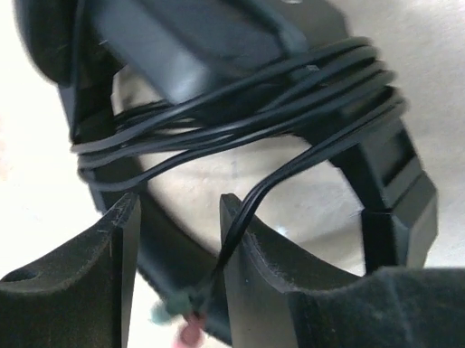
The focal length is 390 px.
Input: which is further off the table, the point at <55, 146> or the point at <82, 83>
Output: The point at <82, 83>
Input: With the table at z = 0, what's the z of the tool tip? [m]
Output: 0.052 metres
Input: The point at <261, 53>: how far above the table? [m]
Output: 0.061 metres
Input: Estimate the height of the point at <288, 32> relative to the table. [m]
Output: 0.056 metres
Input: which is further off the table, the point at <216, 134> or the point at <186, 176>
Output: The point at <216, 134>
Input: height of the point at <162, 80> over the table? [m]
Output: 0.071 metres
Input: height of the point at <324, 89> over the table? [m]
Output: 0.059 metres
